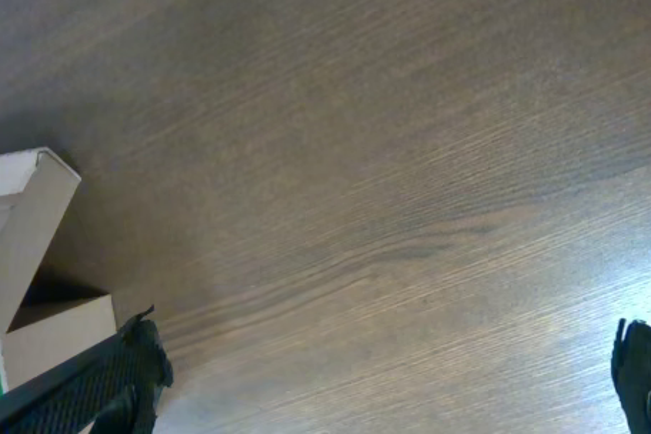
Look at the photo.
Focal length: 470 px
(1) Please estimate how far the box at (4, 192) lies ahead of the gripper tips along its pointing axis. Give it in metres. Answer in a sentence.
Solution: In the gripper's forward direction, the gap from the tips to the box at (4, 192) measures 0.245 meters.
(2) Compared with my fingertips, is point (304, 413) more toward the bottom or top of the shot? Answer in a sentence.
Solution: Point (304, 413) is closer to the bottom edge than the fingertips.
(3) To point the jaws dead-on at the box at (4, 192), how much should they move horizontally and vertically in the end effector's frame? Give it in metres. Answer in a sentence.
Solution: The alignment correction needed for the box at (4, 192) in the end effector's frame is 0.304 meters to the left and 0.089 meters down.
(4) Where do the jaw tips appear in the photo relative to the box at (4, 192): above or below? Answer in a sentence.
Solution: In the photo, the jaw tips are below the box at (4, 192).
